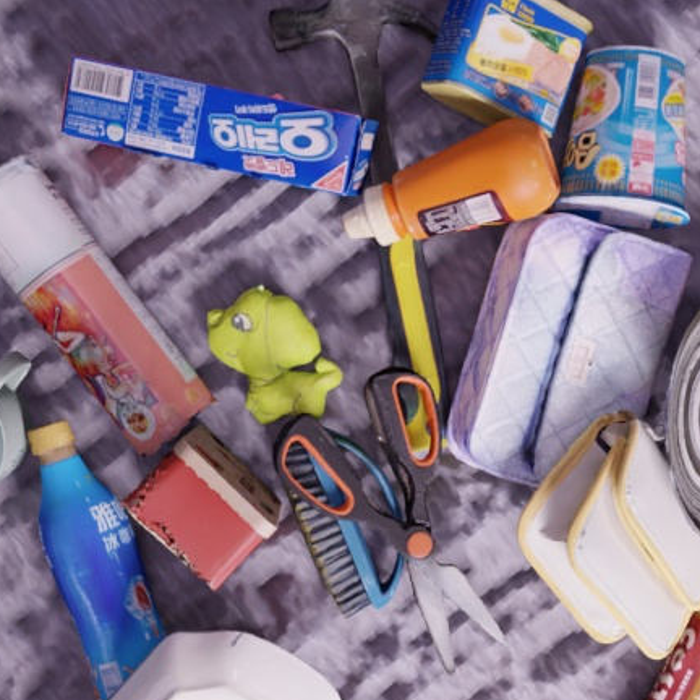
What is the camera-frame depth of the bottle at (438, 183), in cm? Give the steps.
Opposite edges: (343, 217), (557, 171)
Real size across the line of sight ≈ 14.9 cm
Apparent size = √((557 − 343)² + (217 − 171)²) = 219 px
Focal length ≈ 1490 px
Depth = focal length × real size / apparent size = 1490 × 14.9 / 219 = 101.4 cm
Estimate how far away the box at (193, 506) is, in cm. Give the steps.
Opposite edges: (159, 462), (252, 552)
Real size across the line of sight ≈ 8.8 cm
Apparent size = √((252 − 159)² + (552 − 462)²) = 129 px
Depth = focal length × real size / apparent size = 1490 × 8.8 / 129 = 101.6 cm
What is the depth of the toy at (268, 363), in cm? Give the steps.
Opposite edges: (243, 292), (320, 417)
Real size across the line of sight ≈ 10.5 cm
Apparent size = √((320 − 243)² + (417 − 292)²) = 147 px
Depth = focal length × real size / apparent size = 1490 × 10.5 / 147 = 106.4 cm
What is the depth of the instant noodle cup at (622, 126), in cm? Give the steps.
Opposite edges: (622, 45), (622, 227)
Real size across the line of sight ≈ 12.6 cm
Apparent size = 227 − 45 = 182 px
Depth = focal length × real size / apparent size = 1490 × 12.6 / 182 = 103.2 cm
